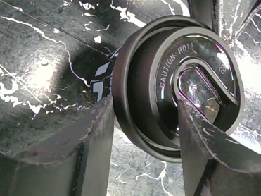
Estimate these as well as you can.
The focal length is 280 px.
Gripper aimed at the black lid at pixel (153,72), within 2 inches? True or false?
true

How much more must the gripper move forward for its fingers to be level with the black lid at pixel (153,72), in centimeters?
The along-axis distance from the fingertips to the black lid at pixel (153,72) works out to 0.8 centimeters.

